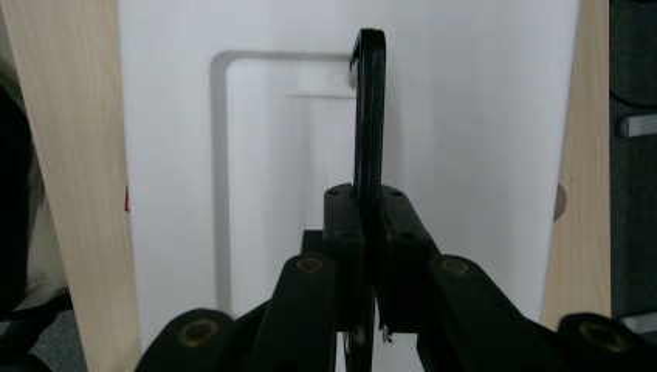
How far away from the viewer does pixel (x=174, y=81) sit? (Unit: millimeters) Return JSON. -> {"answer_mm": 162}
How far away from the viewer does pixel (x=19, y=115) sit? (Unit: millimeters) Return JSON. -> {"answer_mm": 363}
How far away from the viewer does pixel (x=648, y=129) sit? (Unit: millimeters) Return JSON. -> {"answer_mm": 1130}
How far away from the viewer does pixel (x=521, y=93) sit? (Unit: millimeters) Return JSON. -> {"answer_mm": 164}
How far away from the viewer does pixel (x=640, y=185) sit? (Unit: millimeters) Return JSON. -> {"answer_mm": 1176}
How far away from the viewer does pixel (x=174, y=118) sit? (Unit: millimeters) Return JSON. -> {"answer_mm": 165}
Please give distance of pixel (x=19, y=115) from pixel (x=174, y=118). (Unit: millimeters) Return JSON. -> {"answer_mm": 328}
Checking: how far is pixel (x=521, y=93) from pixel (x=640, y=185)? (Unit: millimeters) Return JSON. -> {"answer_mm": 1426}
